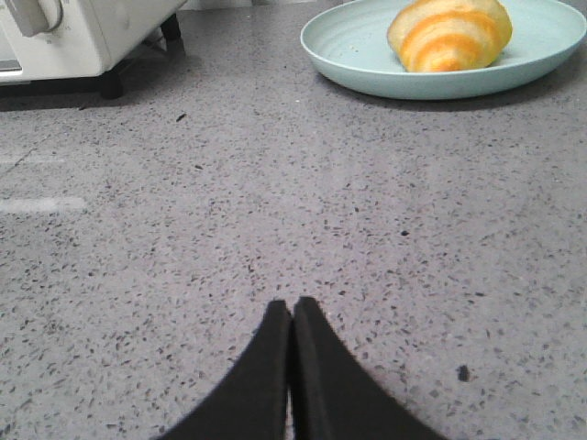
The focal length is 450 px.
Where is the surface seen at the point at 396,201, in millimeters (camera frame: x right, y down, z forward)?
(49, -5, 220)

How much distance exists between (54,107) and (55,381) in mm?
267

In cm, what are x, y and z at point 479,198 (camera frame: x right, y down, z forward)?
(8.7, -0.6, 21.5)

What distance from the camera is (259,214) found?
223mm

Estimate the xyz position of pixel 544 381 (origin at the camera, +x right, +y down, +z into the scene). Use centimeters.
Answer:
(7.7, 5.3, 14.1)

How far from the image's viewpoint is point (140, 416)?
5.75 inches

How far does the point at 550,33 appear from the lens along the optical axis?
34.4 centimetres

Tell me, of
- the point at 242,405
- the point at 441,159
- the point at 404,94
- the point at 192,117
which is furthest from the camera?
the point at 192,117

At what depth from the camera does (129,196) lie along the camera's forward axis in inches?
9.78

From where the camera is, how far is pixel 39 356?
0.169m

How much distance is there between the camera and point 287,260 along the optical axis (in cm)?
19.5

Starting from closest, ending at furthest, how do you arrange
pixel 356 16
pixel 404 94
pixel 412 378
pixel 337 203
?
pixel 412 378, pixel 337 203, pixel 404 94, pixel 356 16

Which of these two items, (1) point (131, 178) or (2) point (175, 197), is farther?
(1) point (131, 178)

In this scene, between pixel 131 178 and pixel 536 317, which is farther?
pixel 131 178

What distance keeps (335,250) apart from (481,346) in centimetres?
7.0

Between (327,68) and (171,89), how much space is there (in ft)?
0.448

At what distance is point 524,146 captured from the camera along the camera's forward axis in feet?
0.804

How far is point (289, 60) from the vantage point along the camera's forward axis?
0.392 metres

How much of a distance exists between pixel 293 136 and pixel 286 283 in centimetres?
12.5

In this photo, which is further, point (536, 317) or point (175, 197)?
point (175, 197)

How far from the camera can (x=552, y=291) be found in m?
0.168

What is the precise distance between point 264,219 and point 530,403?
0.432ft

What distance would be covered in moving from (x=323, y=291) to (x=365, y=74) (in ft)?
0.525
